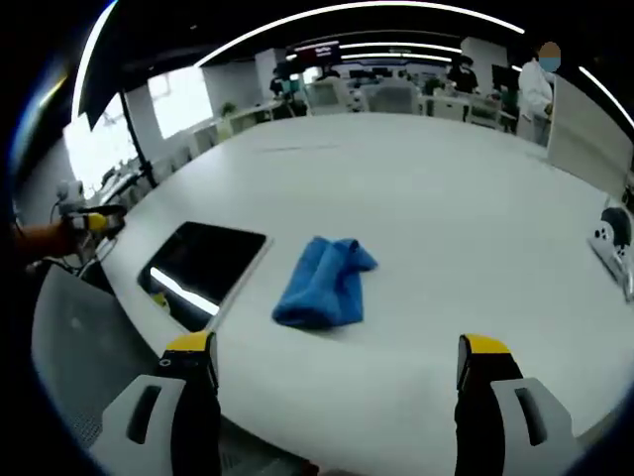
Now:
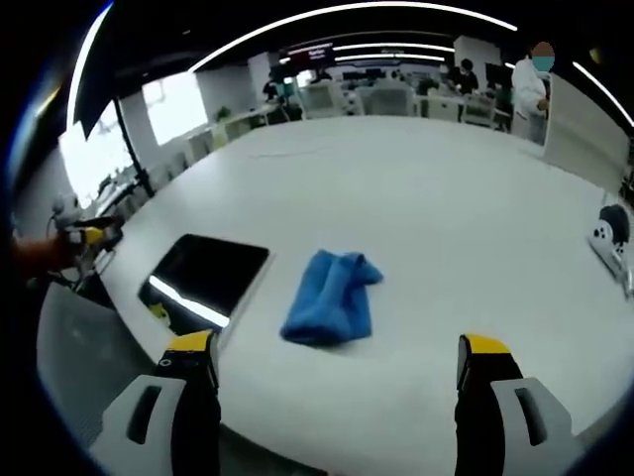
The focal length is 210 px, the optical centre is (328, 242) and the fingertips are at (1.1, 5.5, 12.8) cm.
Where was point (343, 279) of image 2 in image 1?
[337, 264]
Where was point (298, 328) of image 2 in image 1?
[289, 310]
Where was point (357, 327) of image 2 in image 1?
[348, 311]
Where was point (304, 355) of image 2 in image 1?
[296, 340]
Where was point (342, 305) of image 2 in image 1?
[334, 290]
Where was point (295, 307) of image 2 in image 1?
[288, 291]
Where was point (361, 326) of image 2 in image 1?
[352, 310]
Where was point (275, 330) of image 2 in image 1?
[268, 313]
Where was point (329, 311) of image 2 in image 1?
[321, 295]
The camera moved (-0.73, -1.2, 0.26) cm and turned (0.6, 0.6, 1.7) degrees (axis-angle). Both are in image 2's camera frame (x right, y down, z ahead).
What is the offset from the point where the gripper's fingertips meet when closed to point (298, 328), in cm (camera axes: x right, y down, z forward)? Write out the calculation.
In image 1: (289, 310)
Lens distortion: too large to triangulate
Depth: about 16.4 cm
Right of the camera: about -2.5 cm
Down from the camera: about 7.2 cm
Offset = (right, down, depth) - fingertips = (-2.5, 7.2, 16.4) - (1.1, 5.5, 12.8) = (-3.6, 1.7, 3.6) cm
Between the fingers? no
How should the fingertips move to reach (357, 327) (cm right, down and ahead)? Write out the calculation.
In image 1: (348, 311)
Lens distortion: too large to triangulate
Depth: about 17.2 cm
Right of the camera: about 2.5 cm
Down from the camera: about 7.5 cm
Offset = (right, down, depth) - fingertips = (2.5, 7.5, 17.2) - (1.1, 5.5, 12.8) = (1.4, 2.0, 4.4) cm
Between the fingers? no
